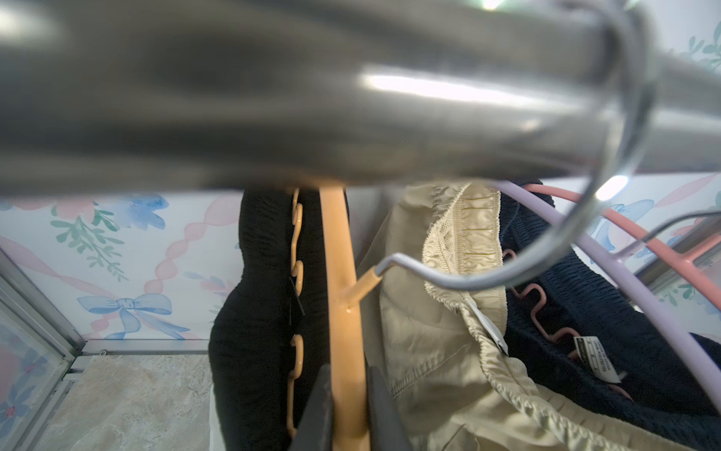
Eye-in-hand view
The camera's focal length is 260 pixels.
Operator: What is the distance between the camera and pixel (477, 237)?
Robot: roughly 9.5 in
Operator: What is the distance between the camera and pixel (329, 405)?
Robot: roughly 2.9 in
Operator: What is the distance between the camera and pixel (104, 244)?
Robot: roughly 14.5 in
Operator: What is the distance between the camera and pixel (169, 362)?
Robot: roughly 18.9 in
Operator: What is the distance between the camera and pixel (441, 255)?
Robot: roughly 9.3 in
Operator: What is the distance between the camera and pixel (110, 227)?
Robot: roughly 14.0 in
